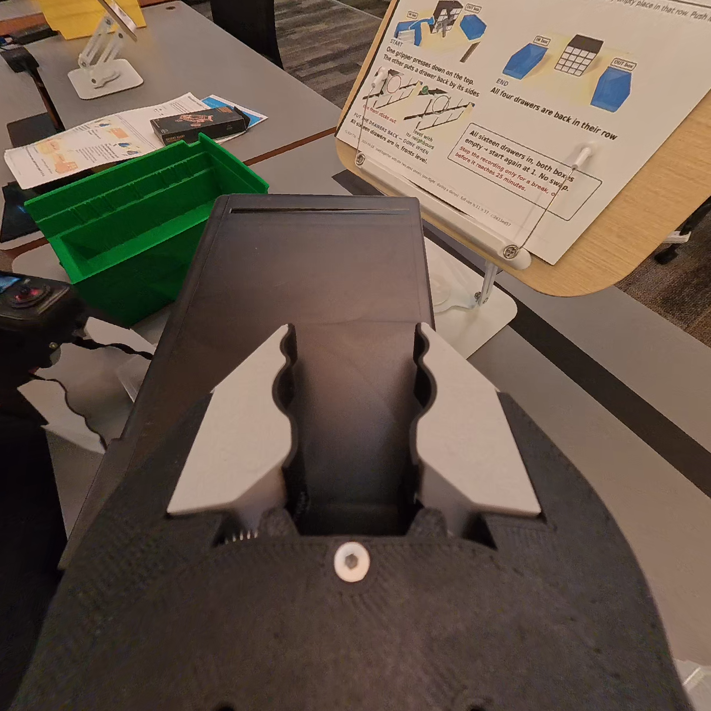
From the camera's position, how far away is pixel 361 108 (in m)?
0.333

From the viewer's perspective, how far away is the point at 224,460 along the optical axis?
7.0 centimetres

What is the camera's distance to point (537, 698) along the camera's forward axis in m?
0.037

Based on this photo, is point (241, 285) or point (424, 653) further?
point (241, 285)

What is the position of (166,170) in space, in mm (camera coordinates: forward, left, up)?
(501, 317, 310)

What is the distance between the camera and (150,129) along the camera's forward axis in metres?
0.682

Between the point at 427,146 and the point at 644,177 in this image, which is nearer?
the point at 644,177

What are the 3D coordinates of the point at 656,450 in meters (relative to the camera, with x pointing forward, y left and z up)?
(0.339, -0.341, -0.107)

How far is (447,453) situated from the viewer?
0.073 m

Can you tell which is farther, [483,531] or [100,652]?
[483,531]

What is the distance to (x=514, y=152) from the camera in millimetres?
258

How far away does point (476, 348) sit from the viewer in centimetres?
40.5

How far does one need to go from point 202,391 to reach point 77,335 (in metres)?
0.260

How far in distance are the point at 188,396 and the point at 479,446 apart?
0.137 m

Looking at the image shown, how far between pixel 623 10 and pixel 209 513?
0.389m

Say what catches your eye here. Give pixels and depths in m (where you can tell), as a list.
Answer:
- white stand (104,69): 0.804 m
- green bin (134,230): 0.524 m
- black cabinet (319,288): 0.179 m
- clear drawer (129,379)
- small black box (200,123): 0.653 m
- wooden stand (607,256): 0.233 m

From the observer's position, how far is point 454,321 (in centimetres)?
42.7

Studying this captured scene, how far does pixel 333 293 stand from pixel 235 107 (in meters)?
0.823
